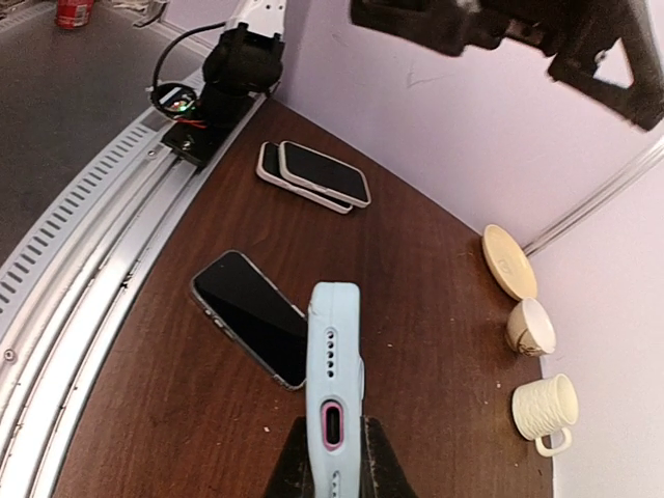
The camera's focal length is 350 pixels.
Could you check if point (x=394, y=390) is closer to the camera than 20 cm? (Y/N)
N.
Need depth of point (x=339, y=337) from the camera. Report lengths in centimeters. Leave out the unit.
7.9
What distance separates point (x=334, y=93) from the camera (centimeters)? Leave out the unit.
61.7
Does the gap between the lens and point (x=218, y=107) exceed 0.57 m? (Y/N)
N.
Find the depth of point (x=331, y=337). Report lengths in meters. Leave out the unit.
0.080
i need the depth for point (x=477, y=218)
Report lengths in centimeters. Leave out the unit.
80.1
